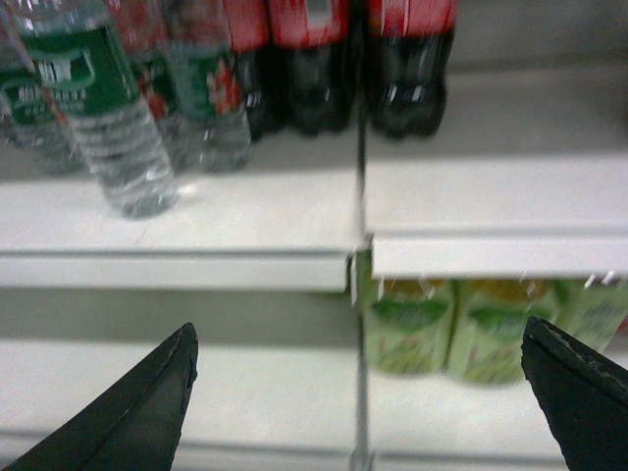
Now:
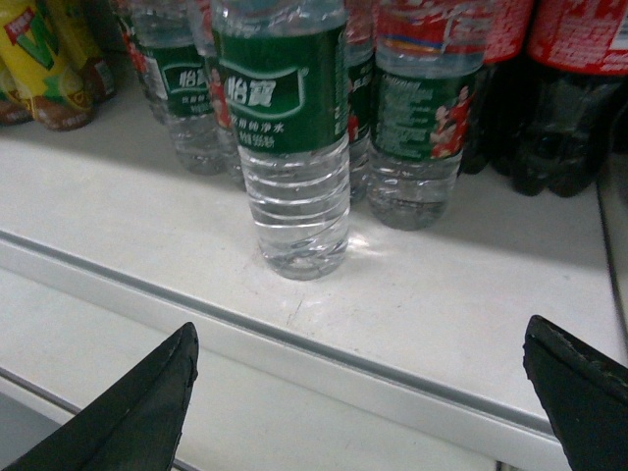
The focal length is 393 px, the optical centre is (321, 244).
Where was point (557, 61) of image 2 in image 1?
[285, 42]
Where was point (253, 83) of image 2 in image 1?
[55, 65]
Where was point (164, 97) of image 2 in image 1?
[9, 113]
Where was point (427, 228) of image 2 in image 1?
[239, 171]
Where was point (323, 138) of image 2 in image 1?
[119, 99]
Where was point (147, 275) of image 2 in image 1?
[18, 244]
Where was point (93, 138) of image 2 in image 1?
out of view
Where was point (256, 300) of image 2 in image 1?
[111, 238]
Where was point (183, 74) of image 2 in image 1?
[20, 90]
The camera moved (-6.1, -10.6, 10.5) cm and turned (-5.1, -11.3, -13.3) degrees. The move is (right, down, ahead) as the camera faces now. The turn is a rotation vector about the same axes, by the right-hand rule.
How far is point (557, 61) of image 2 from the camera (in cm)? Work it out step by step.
In image 1: (285, 42)
Lens distortion: small
Corrected for the turn = (285, 42) rotated by (5.1, 11.3, 13.3) degrees = (417, -1)
Parallax in x = 417 - 557 = -140 px
Pixels from centre = 417 - 321 = 96 px
Depth = (focal length × move right - pixels from centre × move ahead) / parallax = (393 × (-6.1) - 96 × 10.5) / (-140) = (-2397.3 - 1008) / (-140) = -3405.3 / (-140) = 24.3 cm
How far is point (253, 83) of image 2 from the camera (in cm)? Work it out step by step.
In image 1: (55, 65)
Lens distortion: small
Corrected for the turn = (55, 65) rotated by (5.1, 11.3, 13.3) degrees = (193, -5)
Parallax in y = -5 - 83 = -88 px
Pixels from centre = -5 - 244 = -249 px
Depth = (focal length × move down - pixels from centre × move ahead) / parallax = (393 × (-10.6) - (-249) × 10.5) / (-88) = (-4165.8 - (-2614.5)) / (-88) = -1551.3 / (-88) = 17.6 cm
